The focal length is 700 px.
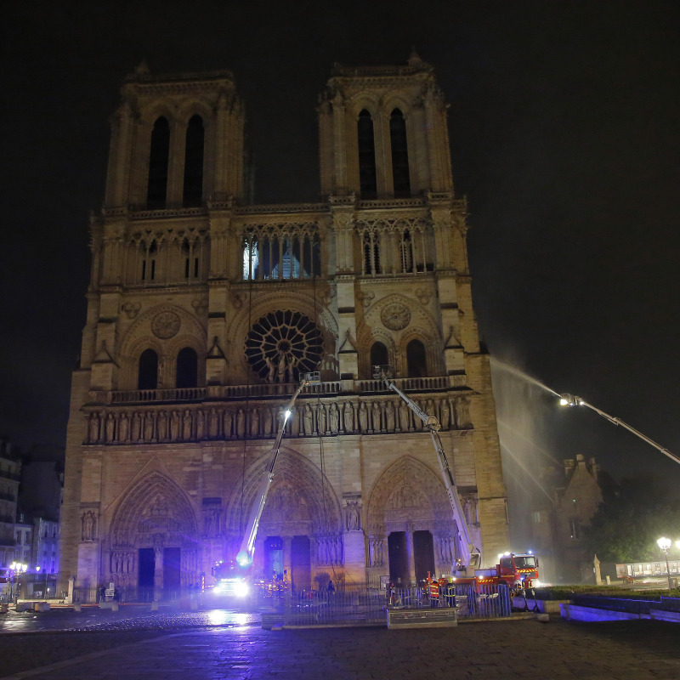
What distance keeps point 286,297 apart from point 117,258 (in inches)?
348

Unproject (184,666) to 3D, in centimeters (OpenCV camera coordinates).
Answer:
(-254, 532, 1142)

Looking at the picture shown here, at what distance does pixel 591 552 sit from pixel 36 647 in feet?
114

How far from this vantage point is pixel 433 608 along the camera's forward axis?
18.0 metres

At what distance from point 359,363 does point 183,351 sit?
9057 millimetres

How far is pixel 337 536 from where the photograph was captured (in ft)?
103

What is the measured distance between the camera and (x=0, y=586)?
1379 inches

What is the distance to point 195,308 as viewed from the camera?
116 ft

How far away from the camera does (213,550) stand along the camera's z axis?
30797 mm

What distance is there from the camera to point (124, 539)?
1272 inches

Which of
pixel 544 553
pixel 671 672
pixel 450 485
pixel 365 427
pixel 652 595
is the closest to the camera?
pixel 671 672

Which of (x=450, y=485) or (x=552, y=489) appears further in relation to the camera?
(x=552, y=489)

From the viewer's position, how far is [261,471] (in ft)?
106

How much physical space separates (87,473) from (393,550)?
14.5 m

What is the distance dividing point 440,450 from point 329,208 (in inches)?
585

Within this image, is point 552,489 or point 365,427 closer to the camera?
point 365,427

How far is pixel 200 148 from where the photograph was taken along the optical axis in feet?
129

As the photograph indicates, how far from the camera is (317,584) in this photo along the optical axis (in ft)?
101

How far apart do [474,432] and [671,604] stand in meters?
18.4

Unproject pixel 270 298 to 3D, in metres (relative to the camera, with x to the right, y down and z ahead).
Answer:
(-3.52, -2.09, 35.66)

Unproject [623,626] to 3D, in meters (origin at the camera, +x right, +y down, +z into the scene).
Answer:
(6.05, 6.10, 14.98)

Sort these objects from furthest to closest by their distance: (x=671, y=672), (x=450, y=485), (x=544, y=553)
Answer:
(x=544, y=553)
(x=450, y=485)
(x=671, y=672)

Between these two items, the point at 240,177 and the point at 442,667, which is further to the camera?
the point at 240,177
